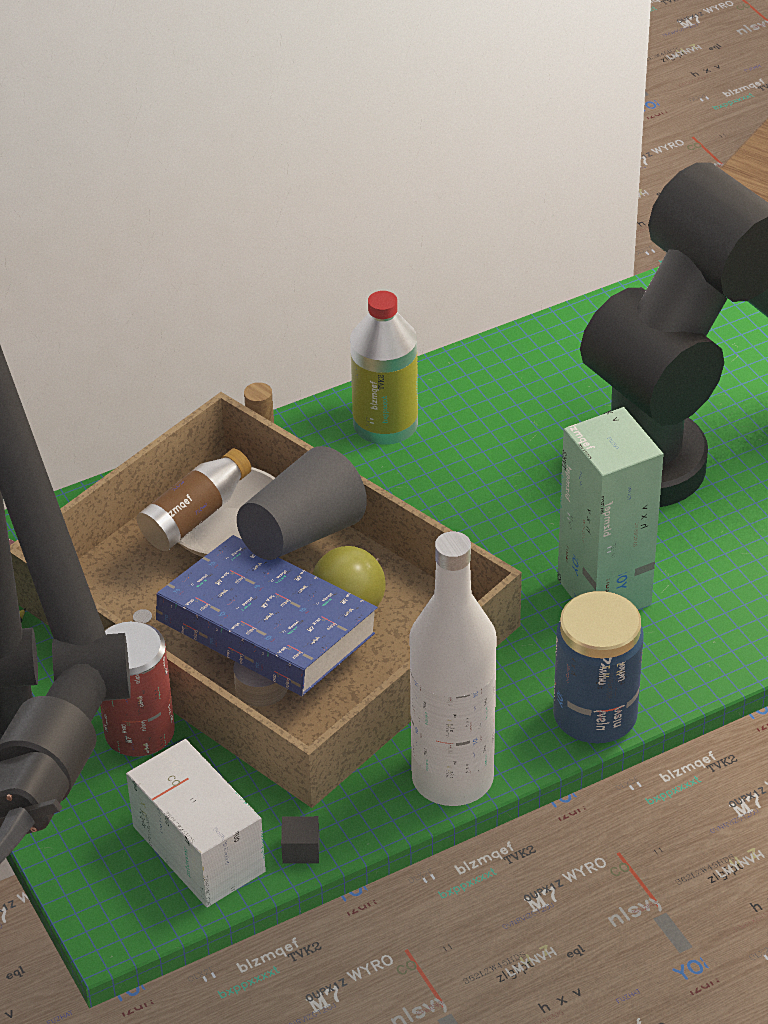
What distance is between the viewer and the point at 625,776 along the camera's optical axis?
3.59m

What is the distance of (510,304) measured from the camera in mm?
3258

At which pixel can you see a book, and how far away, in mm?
(266, 615), 2431 mm

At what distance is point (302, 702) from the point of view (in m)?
2.45

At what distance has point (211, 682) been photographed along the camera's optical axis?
93.42 inches

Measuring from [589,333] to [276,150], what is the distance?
20.75 inches

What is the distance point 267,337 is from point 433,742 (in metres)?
0.90

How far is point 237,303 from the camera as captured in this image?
3026mm

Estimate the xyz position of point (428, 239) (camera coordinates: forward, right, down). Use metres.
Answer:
(3.114, 0.054, -0.329)

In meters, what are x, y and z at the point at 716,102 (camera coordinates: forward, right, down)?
(4.721, 0.608, -0.749)

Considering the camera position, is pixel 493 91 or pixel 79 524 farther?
pixel 493 91

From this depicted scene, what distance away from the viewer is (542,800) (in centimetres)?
238.7

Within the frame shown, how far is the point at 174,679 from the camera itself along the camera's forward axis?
7.901 ft

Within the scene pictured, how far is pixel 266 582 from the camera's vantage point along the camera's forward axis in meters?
2.47

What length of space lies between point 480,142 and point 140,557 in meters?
0.76

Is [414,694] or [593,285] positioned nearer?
[414,694]

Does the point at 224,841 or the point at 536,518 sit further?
the point at 536,518

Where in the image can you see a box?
(609, 508)

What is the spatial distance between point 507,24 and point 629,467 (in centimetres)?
77.8
